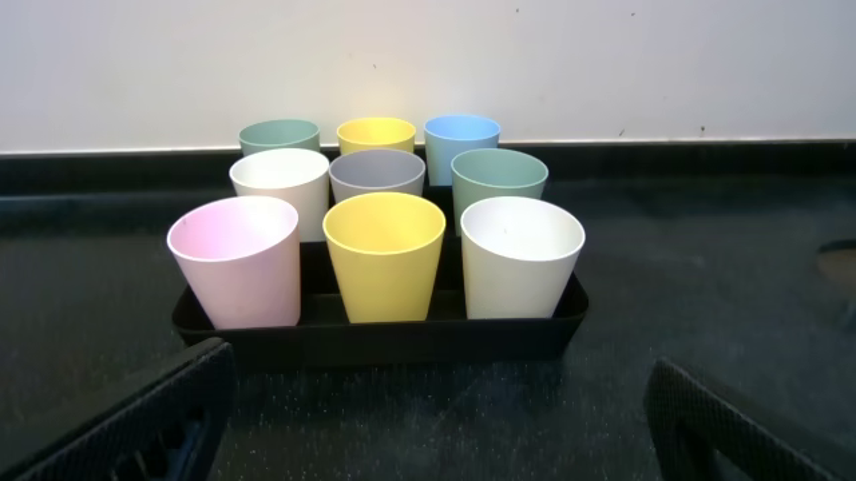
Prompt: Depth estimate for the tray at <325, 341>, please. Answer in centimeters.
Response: The depth is 26.3 cm.

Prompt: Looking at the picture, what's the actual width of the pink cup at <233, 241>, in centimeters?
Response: My estimate is 6.9 cm.

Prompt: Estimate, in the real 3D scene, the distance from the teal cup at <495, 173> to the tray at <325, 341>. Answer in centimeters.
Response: Around 19.5 cm.

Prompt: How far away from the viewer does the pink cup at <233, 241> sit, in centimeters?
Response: Depth: 29.5 cm.

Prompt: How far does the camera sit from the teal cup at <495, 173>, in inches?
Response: Close to 14.2 in.

